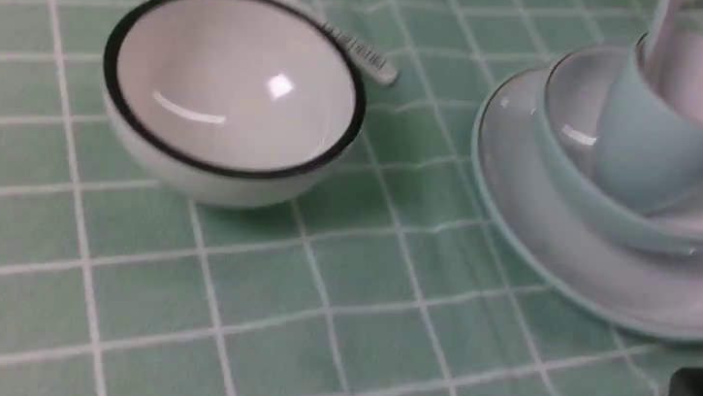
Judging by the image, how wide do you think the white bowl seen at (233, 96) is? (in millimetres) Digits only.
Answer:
111
